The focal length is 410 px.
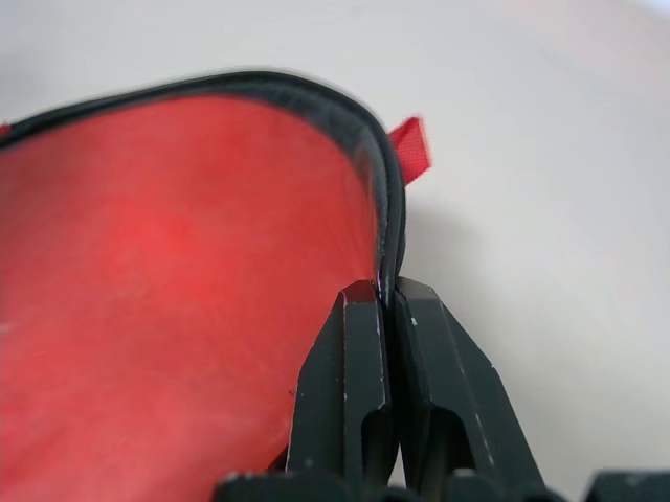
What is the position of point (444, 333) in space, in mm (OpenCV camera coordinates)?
(20, 14, 71)

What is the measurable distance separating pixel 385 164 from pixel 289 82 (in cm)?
7.4

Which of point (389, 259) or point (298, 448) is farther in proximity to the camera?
point (389, 259)

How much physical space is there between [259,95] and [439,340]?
0.133m

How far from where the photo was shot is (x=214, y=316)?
0.126 metres

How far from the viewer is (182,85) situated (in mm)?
181

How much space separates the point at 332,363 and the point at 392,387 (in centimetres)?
1.3

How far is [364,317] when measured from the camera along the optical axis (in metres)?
0.073

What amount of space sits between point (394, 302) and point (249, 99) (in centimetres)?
12.1

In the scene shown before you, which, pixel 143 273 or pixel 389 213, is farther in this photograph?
pixel 143 273

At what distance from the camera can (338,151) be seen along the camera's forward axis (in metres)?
0.136

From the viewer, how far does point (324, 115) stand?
148mm

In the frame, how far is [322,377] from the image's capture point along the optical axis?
6.5cm

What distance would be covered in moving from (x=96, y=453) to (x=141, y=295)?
0.048 meters

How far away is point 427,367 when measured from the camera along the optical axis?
0.065 meters

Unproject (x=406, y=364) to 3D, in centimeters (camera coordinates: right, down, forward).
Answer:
(1.3, 1.9, 6.9)

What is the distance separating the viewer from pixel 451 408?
0.197 feet

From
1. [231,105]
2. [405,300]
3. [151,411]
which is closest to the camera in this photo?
[405,300]

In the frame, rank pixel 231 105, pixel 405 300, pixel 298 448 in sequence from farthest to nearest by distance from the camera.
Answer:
pixel 231 105
pixel 405 300
pixel 298 448

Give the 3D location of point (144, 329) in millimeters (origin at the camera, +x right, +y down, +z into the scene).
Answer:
(-58, 25, 131)

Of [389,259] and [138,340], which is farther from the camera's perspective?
[138,340]

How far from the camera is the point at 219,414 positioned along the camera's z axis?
0.353 feet

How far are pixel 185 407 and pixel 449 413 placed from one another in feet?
0.258
